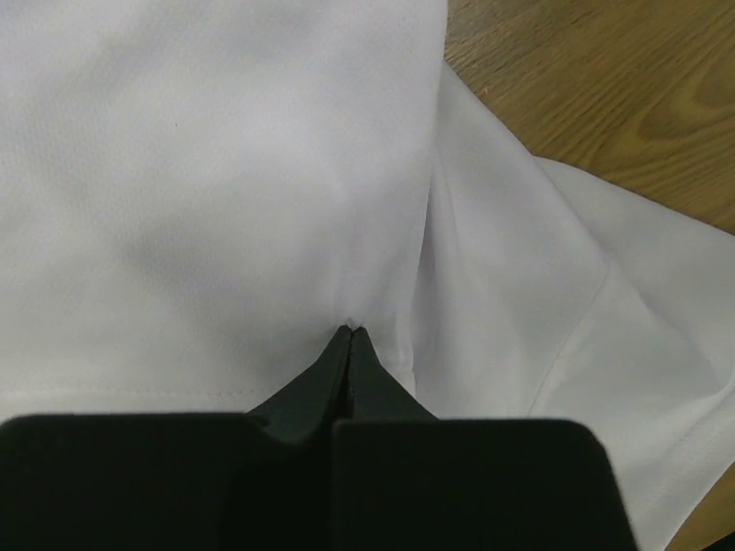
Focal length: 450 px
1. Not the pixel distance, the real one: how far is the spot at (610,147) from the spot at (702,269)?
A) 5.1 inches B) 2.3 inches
B) 2.3 inches
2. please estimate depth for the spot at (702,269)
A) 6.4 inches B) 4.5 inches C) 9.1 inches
A) 6.4 inches
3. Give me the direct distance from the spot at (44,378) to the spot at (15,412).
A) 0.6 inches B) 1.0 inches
A) 0.6 inches
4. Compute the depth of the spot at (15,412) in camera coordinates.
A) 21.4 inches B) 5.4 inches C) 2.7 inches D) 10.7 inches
B) 5.4 inches
